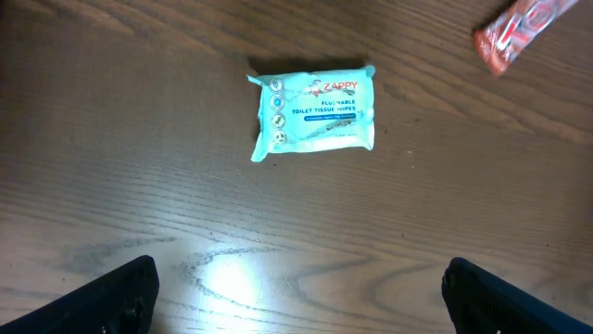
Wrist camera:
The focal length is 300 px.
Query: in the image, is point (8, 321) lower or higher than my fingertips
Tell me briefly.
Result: In the image, point (8, 321) appears lower than the fingertips.
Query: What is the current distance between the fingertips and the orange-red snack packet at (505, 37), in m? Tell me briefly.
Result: 0.38 meters, roughly.
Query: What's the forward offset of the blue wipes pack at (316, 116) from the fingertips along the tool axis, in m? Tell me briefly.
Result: The blue wipes pack at (316, 116): 0.20 meters.
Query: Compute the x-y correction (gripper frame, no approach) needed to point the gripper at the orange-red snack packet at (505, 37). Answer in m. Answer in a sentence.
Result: Move 0.23 meters to the right and 0.06 meters up.
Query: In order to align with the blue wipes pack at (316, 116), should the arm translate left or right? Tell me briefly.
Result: Confirmed: right.
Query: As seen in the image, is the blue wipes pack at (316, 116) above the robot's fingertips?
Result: Yes.
